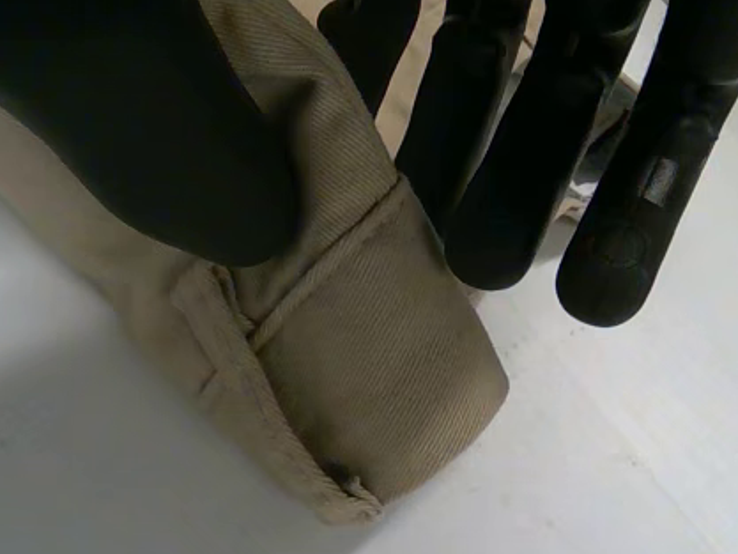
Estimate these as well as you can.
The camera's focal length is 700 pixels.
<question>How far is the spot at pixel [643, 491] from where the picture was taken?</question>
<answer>Around 21.4 centimetres.</answer>
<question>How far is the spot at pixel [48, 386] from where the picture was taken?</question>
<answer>Around 13.8 centimetres.</answer>
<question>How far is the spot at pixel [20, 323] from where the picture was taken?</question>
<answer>Around 14.3 centimetres.</answer>
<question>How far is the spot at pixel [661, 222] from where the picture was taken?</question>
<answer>Around 11.3 centimetres.</answer>
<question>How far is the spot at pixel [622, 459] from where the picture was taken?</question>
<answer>Around 21.8 centimetres.</answer>
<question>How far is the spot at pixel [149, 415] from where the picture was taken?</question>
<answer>Around 14.5 centimetres.</answer>
